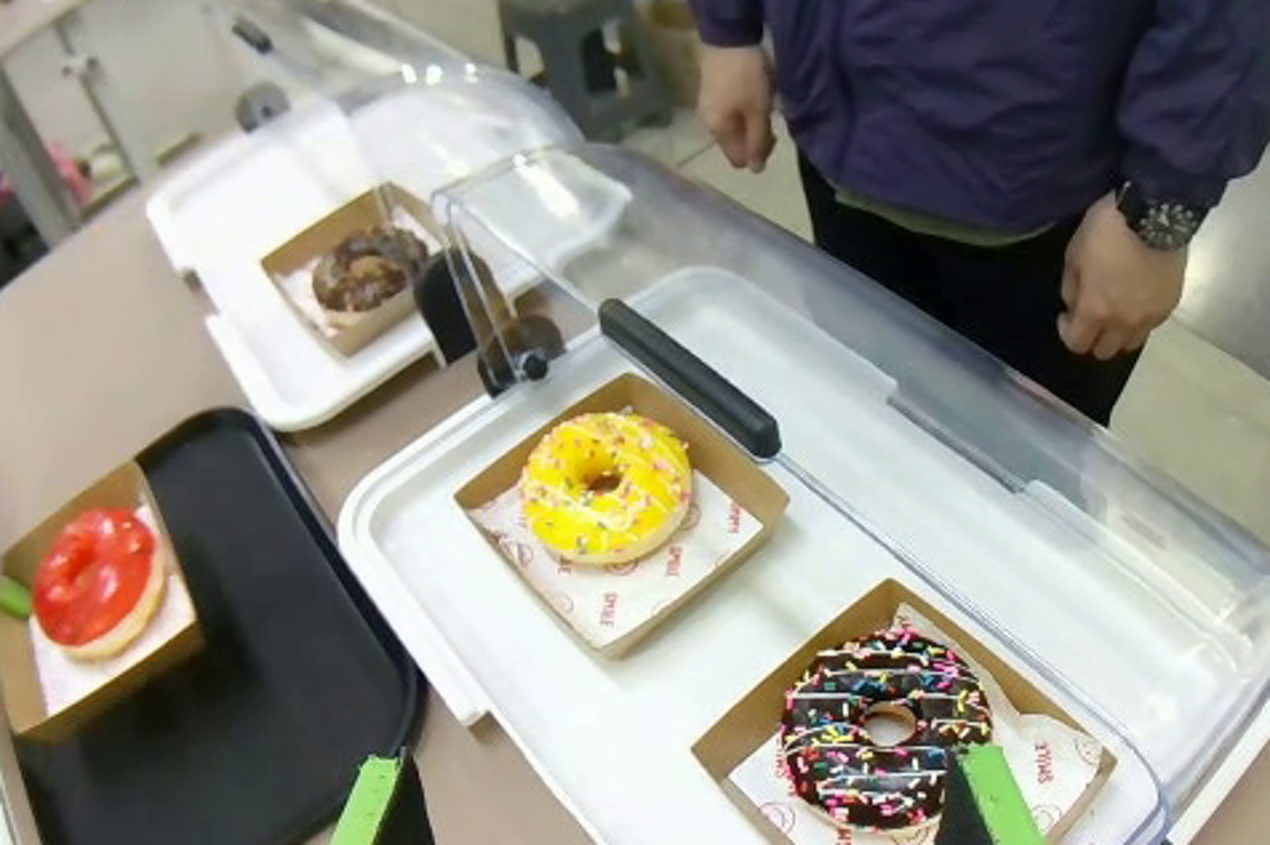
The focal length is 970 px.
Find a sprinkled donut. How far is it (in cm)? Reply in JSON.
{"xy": [865, 782], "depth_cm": 39.1}
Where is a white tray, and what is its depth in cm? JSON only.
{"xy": [612, 729], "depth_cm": 45.9}
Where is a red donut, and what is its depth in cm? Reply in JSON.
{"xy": [100, 574], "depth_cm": 46.4}
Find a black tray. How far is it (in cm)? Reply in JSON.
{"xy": [172, 795], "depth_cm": 46.1}
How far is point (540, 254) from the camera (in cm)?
51.9
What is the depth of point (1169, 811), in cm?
37.3
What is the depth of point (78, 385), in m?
0.702
